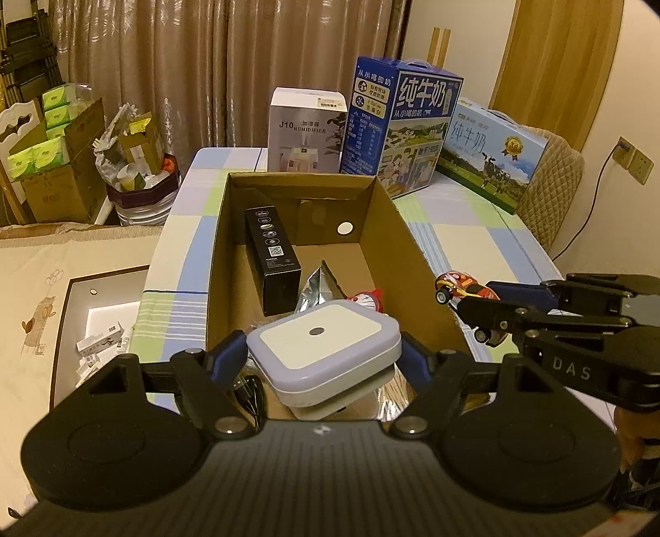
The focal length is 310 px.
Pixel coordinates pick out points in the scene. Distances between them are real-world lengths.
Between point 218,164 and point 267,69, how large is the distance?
95.8 cm

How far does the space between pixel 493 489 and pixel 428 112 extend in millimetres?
597

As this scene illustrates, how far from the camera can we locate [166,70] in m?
1.166

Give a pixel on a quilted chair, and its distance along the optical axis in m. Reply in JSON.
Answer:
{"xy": [552, 186], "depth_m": 0.821}

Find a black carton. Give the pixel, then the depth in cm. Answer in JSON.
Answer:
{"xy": [272, 258], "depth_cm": 35.4}

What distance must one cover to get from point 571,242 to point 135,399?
4.301 ft

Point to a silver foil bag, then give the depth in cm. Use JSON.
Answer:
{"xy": [319, 285], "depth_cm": 35.1}

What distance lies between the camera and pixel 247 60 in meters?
1.235

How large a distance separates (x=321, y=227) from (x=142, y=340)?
1.014 feet

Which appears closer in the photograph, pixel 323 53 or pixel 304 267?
pixel 304 267

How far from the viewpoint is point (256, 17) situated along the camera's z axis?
1089 mm

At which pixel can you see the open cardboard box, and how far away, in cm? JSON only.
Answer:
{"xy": [396, 231], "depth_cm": 37.6}

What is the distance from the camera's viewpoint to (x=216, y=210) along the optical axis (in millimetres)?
532

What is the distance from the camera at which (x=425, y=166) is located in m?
0.630

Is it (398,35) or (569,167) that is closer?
(569,167)

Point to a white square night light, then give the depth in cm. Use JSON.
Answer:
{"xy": [321, 345], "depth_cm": 12.2}

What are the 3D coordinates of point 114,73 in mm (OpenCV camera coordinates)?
(-1075, -968, 1093)

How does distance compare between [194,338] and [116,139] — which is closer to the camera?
[194,338]

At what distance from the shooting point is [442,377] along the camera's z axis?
80mm

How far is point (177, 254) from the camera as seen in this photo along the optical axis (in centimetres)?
44.7

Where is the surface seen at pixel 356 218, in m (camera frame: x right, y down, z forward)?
(0.053, -0.067, 0.474)

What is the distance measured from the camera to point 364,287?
44.5 cm

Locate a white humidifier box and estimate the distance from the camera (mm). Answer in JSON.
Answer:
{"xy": [307, 130], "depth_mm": 506}
